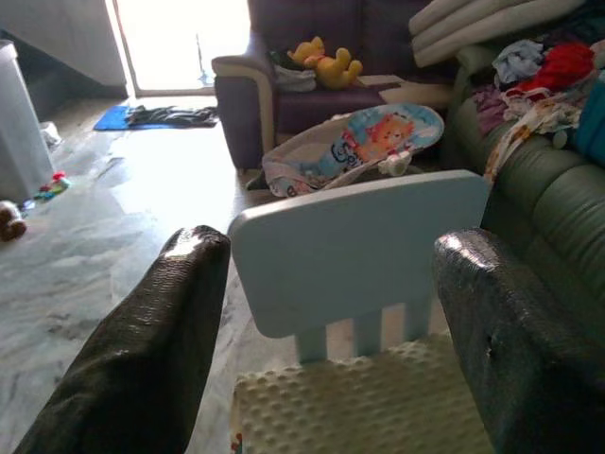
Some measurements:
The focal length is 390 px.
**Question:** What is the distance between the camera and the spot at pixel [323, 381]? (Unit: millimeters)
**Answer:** 511

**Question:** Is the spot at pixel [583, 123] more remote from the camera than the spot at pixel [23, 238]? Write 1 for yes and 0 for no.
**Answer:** 0

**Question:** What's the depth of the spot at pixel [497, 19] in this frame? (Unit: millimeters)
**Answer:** 1293

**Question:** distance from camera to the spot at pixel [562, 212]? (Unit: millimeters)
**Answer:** 941

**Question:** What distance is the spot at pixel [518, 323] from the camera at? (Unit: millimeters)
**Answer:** 63

